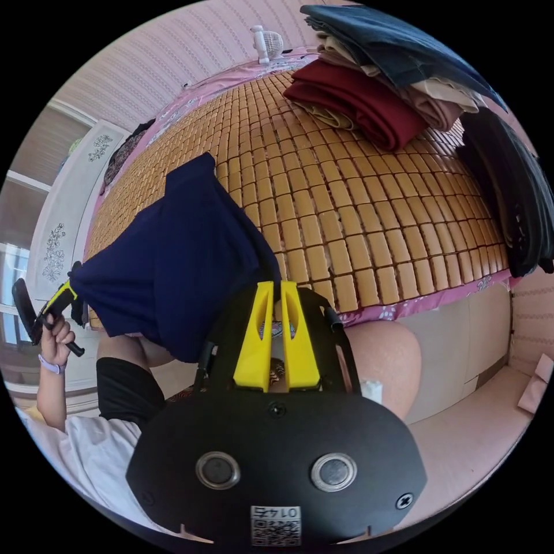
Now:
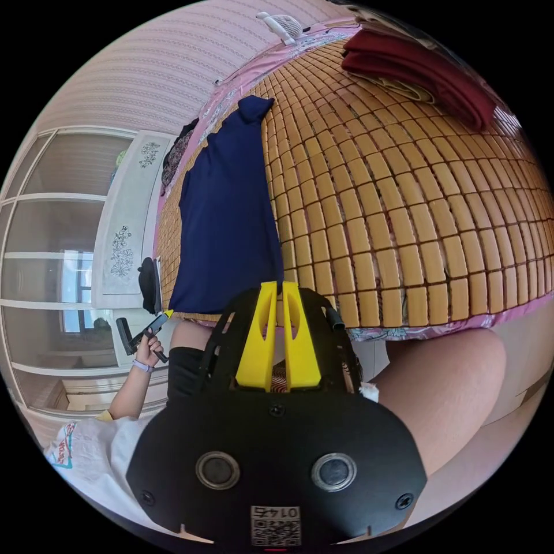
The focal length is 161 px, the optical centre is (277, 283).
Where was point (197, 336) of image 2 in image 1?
[120, 346]
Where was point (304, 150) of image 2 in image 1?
[226, 168]
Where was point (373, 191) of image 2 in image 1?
[271, 205]
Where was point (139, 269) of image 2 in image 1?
[69, 274]
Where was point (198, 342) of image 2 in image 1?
[121, 352]
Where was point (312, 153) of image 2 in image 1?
[232, 171]
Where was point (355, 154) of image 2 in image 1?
[265, 174]
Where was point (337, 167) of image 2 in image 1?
[248, 184]
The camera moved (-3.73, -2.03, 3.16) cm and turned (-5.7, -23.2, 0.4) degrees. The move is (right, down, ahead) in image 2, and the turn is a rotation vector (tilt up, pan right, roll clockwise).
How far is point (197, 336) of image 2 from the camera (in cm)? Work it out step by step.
Same point in image 1: (120, 346)
Lens distortion: too large to triangulate
Depth by eye ≈ 48.1 cm
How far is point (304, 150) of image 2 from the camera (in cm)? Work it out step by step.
Same point in image 1: (226, 168)
Lens distortion: too large to triangulate
Depth by eye ≈ 20.2 cm
